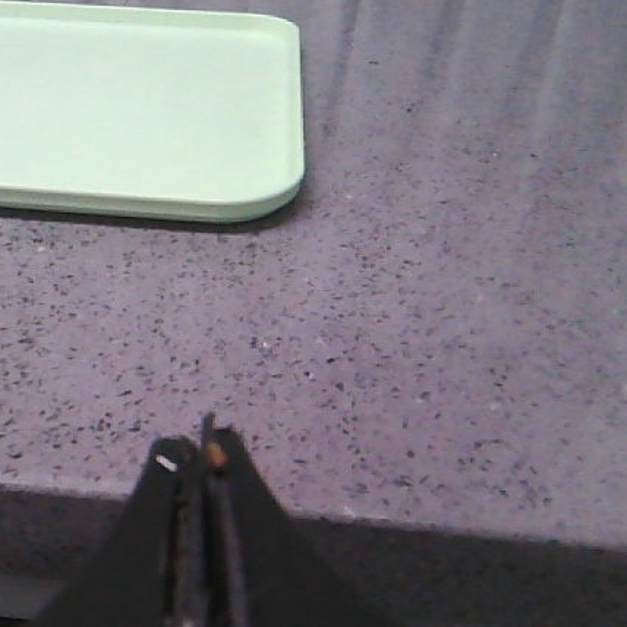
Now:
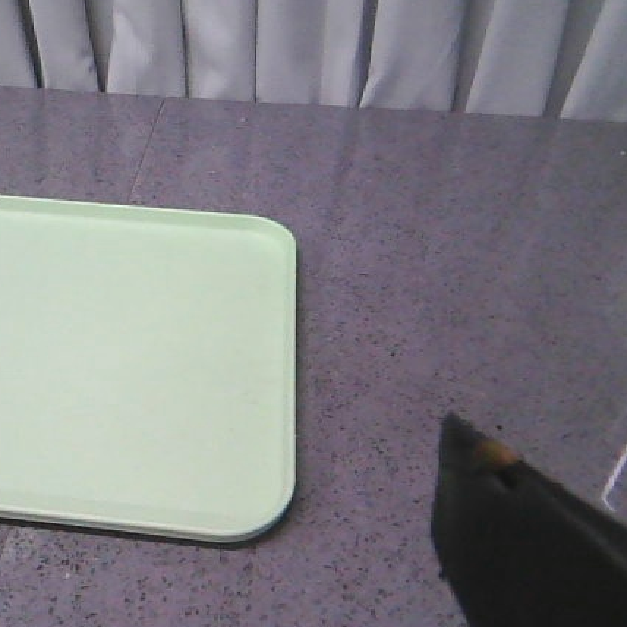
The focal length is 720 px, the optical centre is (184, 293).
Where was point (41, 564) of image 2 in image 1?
[10, 242]
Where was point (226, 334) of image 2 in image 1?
[224, 94]
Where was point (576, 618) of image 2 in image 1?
on the gripper
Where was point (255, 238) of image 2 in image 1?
[255, 37]
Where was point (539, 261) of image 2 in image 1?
[562, 56]
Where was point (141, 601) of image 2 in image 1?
[126, 267]
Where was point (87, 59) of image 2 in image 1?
out of view
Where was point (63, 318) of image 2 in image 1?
[43, 81]
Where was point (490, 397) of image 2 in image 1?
[519, 137]
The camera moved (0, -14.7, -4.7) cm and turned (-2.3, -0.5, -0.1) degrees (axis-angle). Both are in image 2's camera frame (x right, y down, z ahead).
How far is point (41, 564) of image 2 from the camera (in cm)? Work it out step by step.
Same point in image 1: (10, 242)
Lens distortion: small
Corrected for the turn = (10, 242) rotated by (2.3, 0.5, 0.1) degrees = (16, 213)
Parallax in y = 213 - 564 = -351 px
Pixels from centre = 213 - 293 = -80 px
Depth = (focal length * move down - pixels from centre * move ahead) / parallax = (720 * (-14.7) - (-80) * (-4.7)) / (-351) = (-10584 - 376) / (-351) = -10960 / (-351) = 31.2 cm
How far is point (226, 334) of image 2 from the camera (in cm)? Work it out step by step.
Same point in image 1: (224, 94)
Lens distortion: small
Corrected for the turn = (224, 94) rotated by (2.3, 0.5, 0.1) degrees = (231, 62)
Parallax in y = 62 - 334 = -272 px
Pixels from centre = 62 - 293 = -231 px
Depth = (focal length * move down - pixels from centre * move ahead) / parallax = (720 * (-14.7) - (-231) * (-4.7)) / (-272) = (-10584 - 1085.7) / (-272) = -11669.7 / (-272) = 42.9 cm
